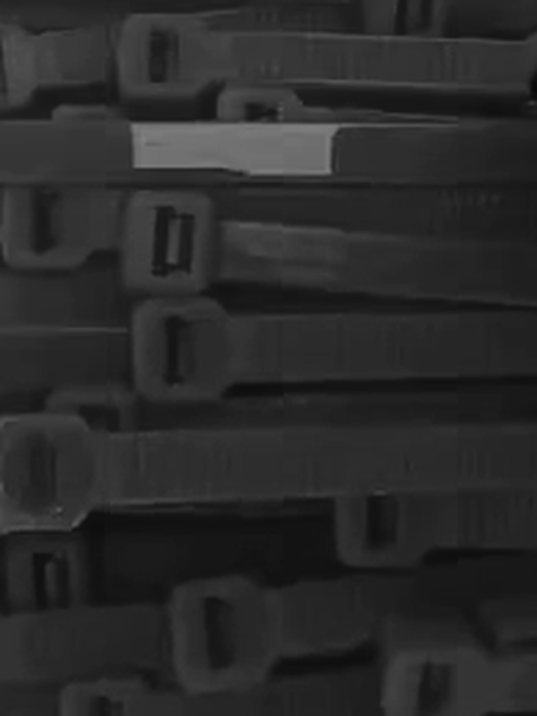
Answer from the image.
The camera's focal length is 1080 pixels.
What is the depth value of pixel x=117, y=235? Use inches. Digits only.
3.9
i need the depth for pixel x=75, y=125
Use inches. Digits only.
3.9
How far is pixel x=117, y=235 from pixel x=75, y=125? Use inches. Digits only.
0.4
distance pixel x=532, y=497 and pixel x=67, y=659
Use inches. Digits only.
1.8
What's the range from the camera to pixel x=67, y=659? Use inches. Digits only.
4.1
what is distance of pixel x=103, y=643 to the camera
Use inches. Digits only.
4.1
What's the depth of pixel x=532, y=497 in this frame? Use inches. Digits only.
4.0
